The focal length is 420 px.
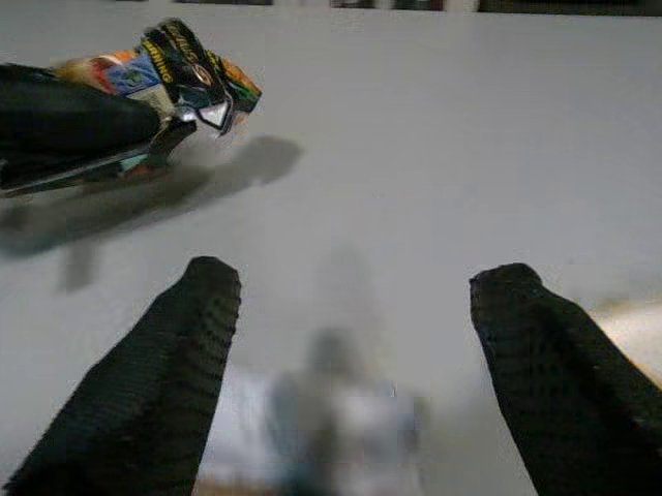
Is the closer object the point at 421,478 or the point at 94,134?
the point at 421,478

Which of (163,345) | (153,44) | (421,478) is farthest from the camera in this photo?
(153,44)

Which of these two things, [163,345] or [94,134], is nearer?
[163,345]

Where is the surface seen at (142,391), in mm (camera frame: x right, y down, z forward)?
(-27, 21, 60)

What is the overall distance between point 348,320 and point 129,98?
13.2 cm

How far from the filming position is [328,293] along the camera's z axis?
17.6cm

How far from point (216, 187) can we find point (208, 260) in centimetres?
14.7

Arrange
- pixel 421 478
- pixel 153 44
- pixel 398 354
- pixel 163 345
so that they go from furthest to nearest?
pixel 153 44 → pixel 398 354 → pixel 421 478 → pixel 163 345

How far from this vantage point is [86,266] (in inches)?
7.63

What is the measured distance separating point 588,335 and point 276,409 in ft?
0.33

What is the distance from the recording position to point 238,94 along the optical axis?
0.20 metres

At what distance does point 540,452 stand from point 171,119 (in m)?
0.18

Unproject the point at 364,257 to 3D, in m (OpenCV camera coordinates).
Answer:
(0.016, 0.007, 0.191)

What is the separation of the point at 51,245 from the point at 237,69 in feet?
0.41

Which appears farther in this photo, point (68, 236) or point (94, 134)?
point (68, 236)

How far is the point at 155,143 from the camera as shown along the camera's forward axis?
0.19 meters

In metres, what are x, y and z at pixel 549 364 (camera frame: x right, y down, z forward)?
(0.036, 0.020, 0.069)

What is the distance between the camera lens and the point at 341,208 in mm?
220

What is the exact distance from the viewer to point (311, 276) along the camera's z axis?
0.18m

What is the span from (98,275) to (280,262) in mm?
82

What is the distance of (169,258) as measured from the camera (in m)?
0.20

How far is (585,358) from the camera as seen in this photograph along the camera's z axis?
0.06 m

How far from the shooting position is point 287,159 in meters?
0.26
